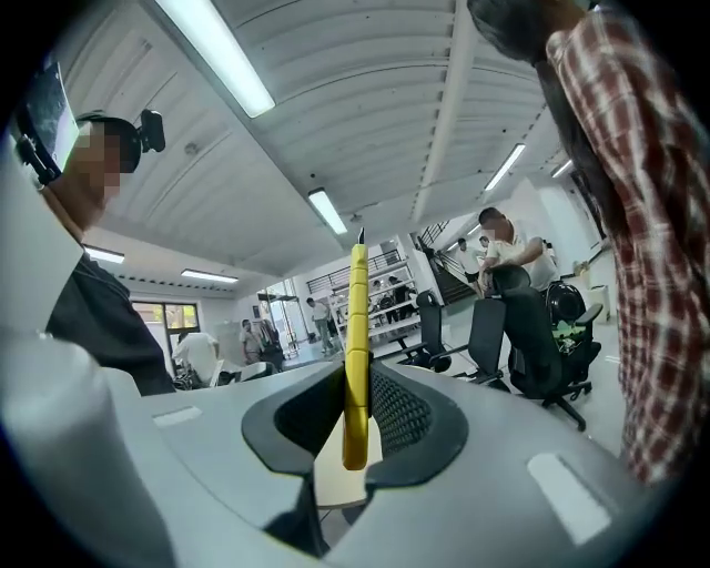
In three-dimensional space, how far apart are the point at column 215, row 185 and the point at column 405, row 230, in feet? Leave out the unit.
12.8
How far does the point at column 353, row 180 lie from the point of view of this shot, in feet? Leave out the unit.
7.2
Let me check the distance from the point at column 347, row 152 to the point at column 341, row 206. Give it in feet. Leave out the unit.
3.5
